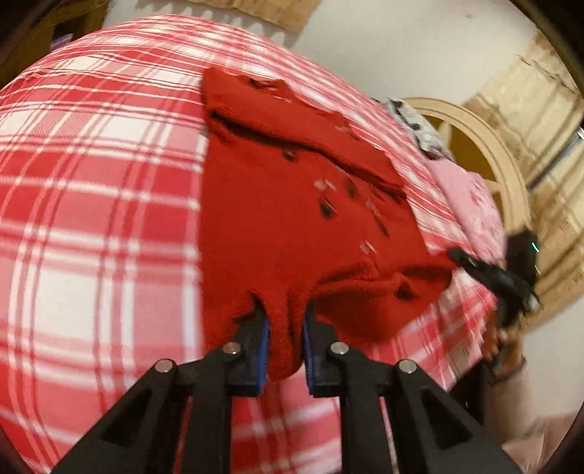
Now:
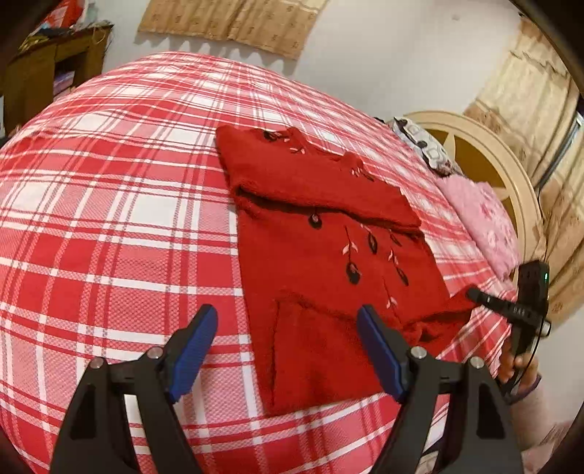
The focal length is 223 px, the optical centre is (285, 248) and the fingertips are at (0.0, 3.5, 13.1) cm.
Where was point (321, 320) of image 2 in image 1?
[285, 246]
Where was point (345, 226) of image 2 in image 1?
[323, 166]
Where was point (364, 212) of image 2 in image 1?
[345, 158]
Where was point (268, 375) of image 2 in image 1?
[212, 297]
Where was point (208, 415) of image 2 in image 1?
[135, 335]
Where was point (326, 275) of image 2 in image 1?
[297, 205]
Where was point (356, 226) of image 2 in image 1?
[335, 170]
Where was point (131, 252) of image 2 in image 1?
[94, 161]
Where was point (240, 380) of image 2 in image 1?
[178, 297]
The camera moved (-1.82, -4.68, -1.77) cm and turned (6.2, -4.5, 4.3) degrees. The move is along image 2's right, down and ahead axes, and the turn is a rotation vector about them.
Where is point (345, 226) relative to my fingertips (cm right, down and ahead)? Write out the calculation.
Same point in image 1: (323, 166)
Lens distortion: too large to triangulate
Depth: about 27.4 cm
Right of the camera: about 7.6 cm
Down from the camera: about -2.8 cm
From the fingertips = (right, down, depth) - fingertips = (7.6, -2.8, 27.4) - (0.0, 3.5, 13.1) = (7.6, -6.3, 14.3) cm
Is that point where the fingertips would close? no
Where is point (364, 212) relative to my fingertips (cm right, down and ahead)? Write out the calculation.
Same point in image 1: (345, 158)
Lens distortion: too large to triangulate
Depth: about 30.7 cm
Right of the camera: about 11.5 cm
Down from the camera: about -5.3 cm
From the fingertips = (right, down, depth) - fingertips = (11.5, -5.3, 30.7) - (0.0, 3.5, 13.1) = (11.5, -8.8, 17.6) cm
Is that point where the fingertips would close? no
